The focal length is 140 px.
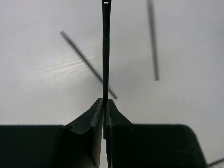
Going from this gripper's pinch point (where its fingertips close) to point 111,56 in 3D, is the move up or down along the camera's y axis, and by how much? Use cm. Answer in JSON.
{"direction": "up", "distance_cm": 6.8}

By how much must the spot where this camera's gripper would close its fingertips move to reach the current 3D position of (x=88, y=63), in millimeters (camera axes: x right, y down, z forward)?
(-32, -56, 85)

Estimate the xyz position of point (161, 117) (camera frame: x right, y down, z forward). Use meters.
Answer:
(0.100, 0.060, 0.265)

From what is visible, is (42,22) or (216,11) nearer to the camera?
(42,22)

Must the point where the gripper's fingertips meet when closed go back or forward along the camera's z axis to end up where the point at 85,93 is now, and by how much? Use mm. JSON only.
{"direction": "forward", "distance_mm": 94}

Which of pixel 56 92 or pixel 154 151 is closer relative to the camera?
pixel 154 151

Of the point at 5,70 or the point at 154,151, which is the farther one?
the point at 5,70

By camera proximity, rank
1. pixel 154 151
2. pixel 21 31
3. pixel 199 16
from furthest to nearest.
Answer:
pixel 199 16 > pixel 21 31 > pixel 154 151

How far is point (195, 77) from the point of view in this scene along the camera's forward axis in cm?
25.7

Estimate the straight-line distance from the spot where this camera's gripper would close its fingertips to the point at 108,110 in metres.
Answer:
0.042

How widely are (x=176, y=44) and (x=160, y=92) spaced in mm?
91

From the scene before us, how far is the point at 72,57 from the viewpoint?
23.1cm

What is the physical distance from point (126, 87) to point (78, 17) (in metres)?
0.142

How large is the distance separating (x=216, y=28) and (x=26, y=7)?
0.324m

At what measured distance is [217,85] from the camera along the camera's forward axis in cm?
26.4

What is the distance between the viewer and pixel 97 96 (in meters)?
0.246

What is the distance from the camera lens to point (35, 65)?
22.8cm

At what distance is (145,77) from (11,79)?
0.231 m

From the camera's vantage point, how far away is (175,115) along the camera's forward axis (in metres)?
0.267

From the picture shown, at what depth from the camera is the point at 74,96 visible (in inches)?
9.55

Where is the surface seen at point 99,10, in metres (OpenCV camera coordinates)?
(-0.018, -0.124, 0.221)

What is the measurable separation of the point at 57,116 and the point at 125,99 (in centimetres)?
12.7

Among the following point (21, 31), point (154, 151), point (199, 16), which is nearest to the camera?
point (154, 151)

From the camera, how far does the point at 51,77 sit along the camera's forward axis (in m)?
0.233

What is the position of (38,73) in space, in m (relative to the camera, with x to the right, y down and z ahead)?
(-0.123, -0.021, 0.230)

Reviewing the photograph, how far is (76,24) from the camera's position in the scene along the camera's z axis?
0.730ft

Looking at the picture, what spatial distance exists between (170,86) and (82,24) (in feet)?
0.624
